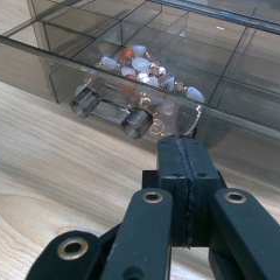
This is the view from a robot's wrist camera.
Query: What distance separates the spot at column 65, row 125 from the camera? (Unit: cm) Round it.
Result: about 22 cm
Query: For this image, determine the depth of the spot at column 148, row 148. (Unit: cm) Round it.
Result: about 20 cm
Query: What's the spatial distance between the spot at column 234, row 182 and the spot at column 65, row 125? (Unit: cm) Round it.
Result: about 14 cm
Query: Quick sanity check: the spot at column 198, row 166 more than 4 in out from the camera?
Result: no
